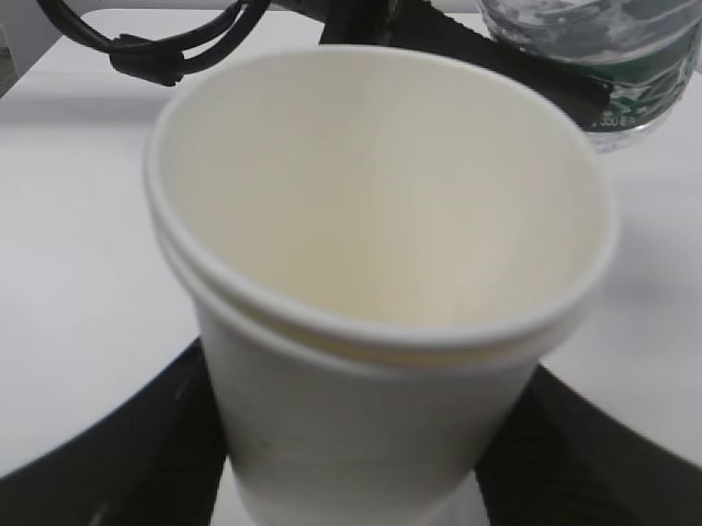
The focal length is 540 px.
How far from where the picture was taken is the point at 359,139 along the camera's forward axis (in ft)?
0.362

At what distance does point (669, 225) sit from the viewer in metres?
0.313

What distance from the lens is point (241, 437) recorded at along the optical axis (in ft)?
0.313

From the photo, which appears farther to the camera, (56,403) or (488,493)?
(56,403)

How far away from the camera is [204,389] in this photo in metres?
0.093

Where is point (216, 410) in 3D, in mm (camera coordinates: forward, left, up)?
(101, 25, -31)

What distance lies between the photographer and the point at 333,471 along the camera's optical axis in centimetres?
8.6

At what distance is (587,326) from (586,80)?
0.119 meters

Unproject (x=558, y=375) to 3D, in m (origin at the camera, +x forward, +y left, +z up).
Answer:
(0.220, -0.084, -0.054)

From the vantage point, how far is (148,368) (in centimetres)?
21.4

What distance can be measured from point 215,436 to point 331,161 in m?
0.058

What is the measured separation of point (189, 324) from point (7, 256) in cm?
10.8

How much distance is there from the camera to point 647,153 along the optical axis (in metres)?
0.387

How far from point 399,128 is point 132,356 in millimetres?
163

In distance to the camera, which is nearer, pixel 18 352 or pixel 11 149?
pixel 18 352

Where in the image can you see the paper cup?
(378, 285)

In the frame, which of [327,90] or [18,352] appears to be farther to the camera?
[18,352]

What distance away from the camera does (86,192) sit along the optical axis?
314 mm
